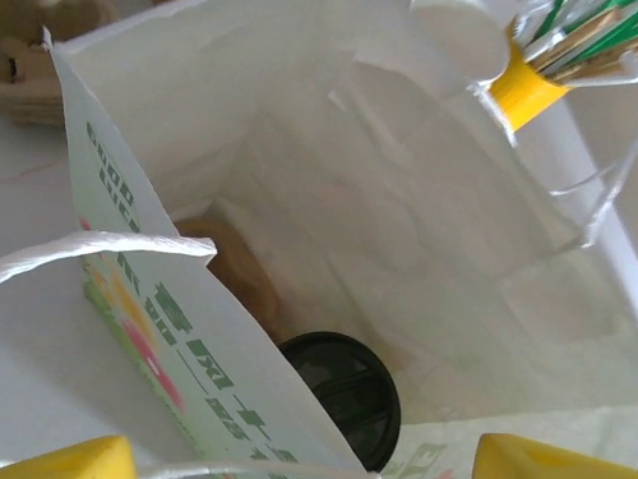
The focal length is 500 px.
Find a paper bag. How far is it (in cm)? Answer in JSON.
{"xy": [421, 224], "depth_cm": 22.9}
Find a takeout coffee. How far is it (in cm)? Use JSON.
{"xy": [340, 396], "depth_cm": 27.4}
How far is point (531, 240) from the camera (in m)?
0.19
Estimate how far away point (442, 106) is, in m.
0.19
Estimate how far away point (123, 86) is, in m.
0.19
